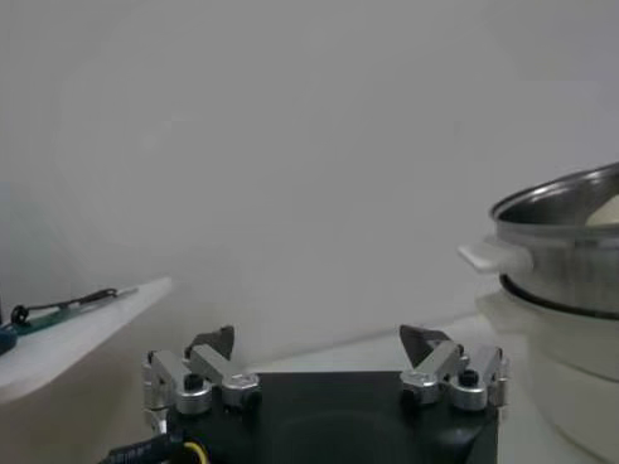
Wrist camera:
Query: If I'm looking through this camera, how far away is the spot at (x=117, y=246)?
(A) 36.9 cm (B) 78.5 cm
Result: B
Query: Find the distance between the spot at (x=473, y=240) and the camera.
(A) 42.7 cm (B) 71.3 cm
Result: B
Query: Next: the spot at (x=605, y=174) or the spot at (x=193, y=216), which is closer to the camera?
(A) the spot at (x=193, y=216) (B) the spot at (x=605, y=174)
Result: B
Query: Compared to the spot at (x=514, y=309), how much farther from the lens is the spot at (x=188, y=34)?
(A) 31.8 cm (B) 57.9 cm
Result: A
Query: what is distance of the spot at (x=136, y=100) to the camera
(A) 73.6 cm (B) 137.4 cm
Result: A
